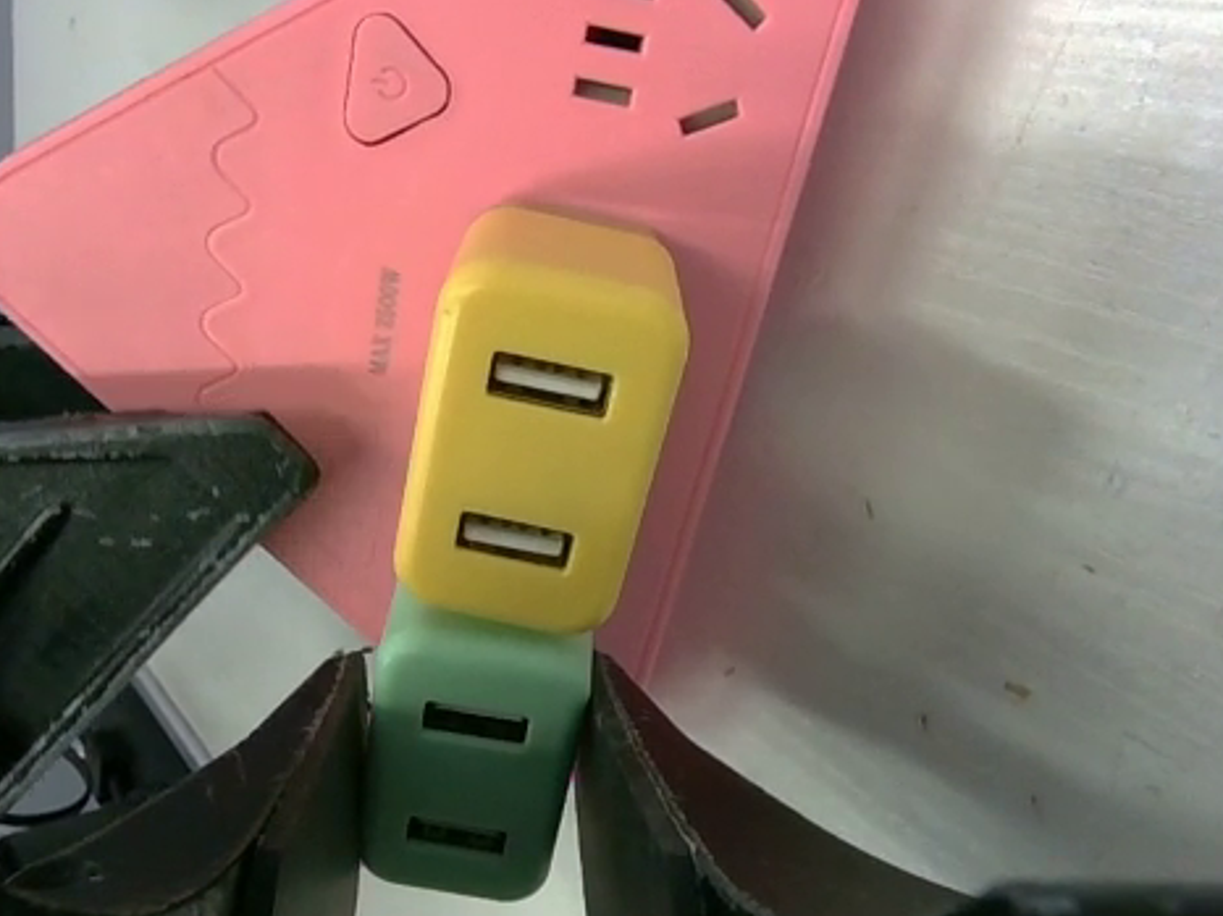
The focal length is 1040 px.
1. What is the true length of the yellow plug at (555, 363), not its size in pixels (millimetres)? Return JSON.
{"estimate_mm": 49}
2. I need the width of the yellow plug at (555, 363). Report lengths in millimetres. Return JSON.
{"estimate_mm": 27}
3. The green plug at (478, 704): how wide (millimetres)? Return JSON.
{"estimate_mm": 25}
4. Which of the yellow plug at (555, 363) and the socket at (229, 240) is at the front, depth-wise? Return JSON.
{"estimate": "yellow plug"}
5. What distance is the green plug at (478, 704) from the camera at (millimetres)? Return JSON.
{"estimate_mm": 125}
